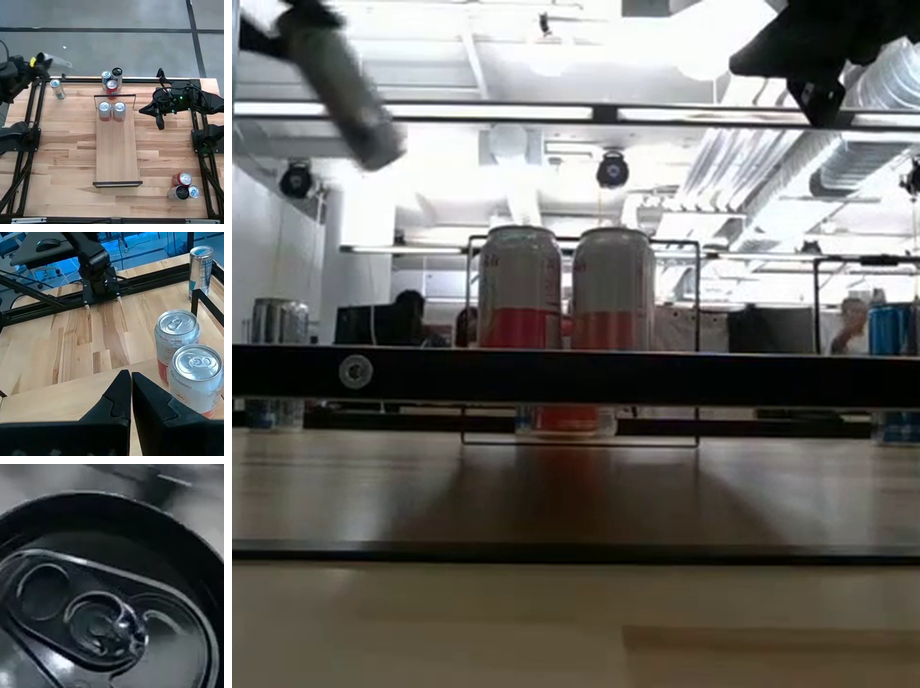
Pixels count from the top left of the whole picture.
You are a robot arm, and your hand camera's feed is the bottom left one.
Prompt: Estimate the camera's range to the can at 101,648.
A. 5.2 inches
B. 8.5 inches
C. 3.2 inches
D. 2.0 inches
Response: C

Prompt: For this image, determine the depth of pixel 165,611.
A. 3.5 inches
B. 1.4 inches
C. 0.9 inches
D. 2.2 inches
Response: A

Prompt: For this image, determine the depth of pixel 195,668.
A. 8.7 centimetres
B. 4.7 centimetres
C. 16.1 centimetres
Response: A

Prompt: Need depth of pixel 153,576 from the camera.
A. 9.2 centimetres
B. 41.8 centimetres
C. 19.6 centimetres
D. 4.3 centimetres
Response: A

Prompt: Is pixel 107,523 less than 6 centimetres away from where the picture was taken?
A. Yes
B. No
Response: B

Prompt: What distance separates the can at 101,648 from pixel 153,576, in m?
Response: 0.018 metres

